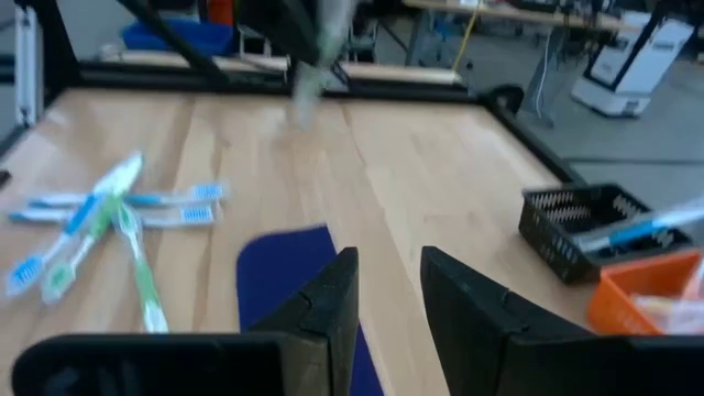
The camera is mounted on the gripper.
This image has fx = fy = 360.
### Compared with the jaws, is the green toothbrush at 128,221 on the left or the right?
left

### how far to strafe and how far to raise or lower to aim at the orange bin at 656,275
right 28.5 cm, down 13.5 cm

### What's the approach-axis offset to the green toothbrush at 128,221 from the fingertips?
22.4 cm

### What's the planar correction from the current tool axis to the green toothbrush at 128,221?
left 23.4 cm, down 8.7 cm

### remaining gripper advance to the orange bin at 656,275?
20.2 cm

